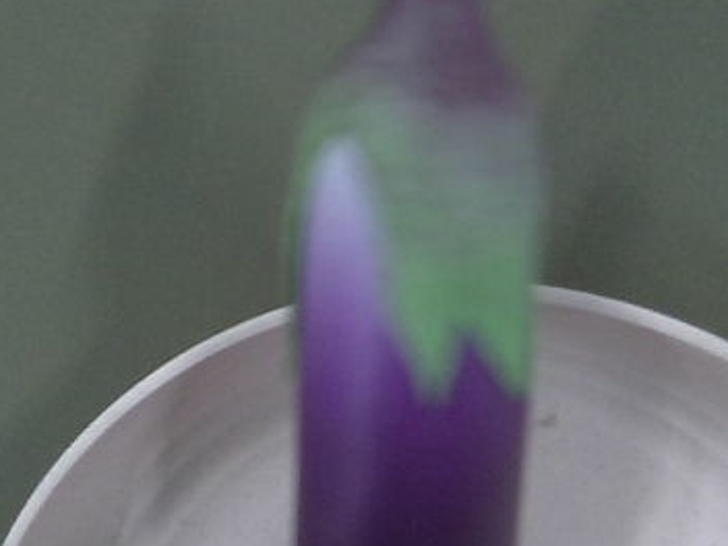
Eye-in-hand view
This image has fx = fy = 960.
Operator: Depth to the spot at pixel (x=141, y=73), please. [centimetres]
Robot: Roughly 20.1cm.
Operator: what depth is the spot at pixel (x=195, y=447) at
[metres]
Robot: About 0.199m from the camera.
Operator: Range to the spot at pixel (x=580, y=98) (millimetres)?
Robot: That's 196mm.
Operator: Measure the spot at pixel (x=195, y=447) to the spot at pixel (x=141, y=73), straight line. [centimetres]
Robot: Somewhere around 8.0cm.
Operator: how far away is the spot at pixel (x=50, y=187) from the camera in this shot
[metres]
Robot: Close to 0.205m.
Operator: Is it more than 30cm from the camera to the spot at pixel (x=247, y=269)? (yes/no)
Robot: no
